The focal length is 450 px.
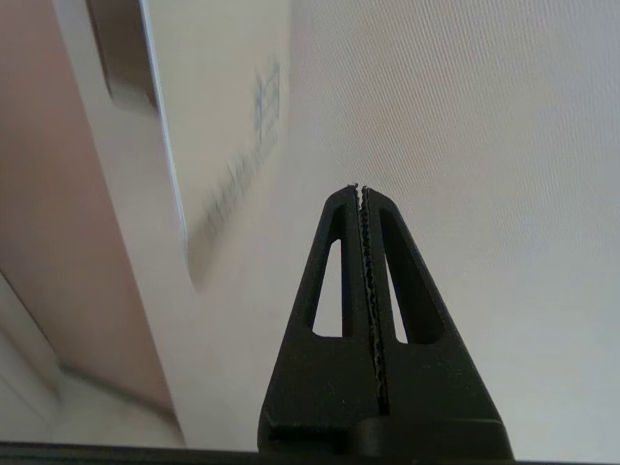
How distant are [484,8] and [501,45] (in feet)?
0.06

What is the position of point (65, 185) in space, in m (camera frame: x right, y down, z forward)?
(-0.259, -0.050, 0.477)

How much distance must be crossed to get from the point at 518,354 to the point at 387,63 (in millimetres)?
247

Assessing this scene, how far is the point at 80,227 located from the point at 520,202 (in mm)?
480

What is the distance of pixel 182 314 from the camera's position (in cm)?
52.9

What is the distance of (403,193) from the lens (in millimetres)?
274

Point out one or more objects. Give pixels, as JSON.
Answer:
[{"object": "backplate", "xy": [120, 42]}]

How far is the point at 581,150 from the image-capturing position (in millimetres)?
213

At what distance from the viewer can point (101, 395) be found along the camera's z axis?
98.8 cm

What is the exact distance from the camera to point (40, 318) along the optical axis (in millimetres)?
832

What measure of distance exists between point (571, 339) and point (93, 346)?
2.644ft

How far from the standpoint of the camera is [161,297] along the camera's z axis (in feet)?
1.70

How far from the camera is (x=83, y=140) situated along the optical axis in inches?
16.34

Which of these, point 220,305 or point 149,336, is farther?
point 149,336

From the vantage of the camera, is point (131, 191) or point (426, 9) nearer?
point (426, 9)

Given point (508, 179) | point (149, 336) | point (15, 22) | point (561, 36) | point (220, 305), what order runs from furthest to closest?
point (149, 336) → point (220, 305) → point (15, 22) → point (508, 179) → point (561, 36)

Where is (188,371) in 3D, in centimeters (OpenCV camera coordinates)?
(-18.1, 20.5, 67.0)

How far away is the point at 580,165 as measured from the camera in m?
0.22
